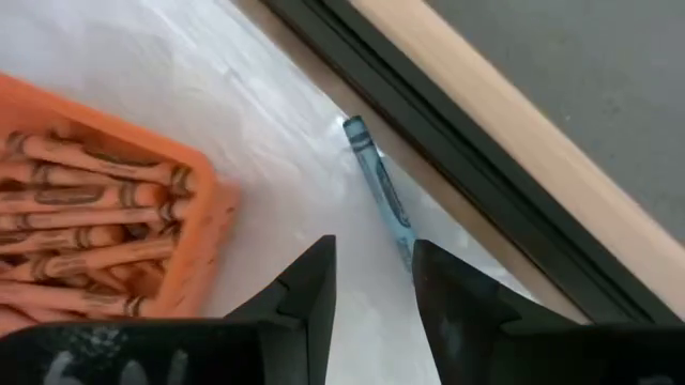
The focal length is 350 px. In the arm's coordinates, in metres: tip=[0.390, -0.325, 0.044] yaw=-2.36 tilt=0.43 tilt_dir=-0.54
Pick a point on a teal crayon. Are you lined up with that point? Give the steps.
Teal crayon: at (380, 193)
Spot straight below the gripper: (381, 241)
Offset right in the image ≈ 0.000 m
Offset up in the image ≈ 0.021 m
Image right, in the arm's axes = (cos(yaw), sin(yaw)) = (cos(-2.36), sin(-2.36)) = (-0.710, -0.704)
Image up, in the arm's axes = (-sin(yaw), cos(yaw)) = (0.704, -0.710)
Move = offset right × image right + offset up × image up = 0.000 × (-0.710, -0.704) + 0.021 × (0.704, -0.710) = (0.015, -0.015) m
Goal = tip + move = (0.390, -0.325) + (0.015, -0.015) = (0.405, -0.340) m
Distance to move = √(0.015² + (-0.015)²) = 0.021 m
Lined up (within 0.02 m)? 0.021 ≥ 0.02, so no
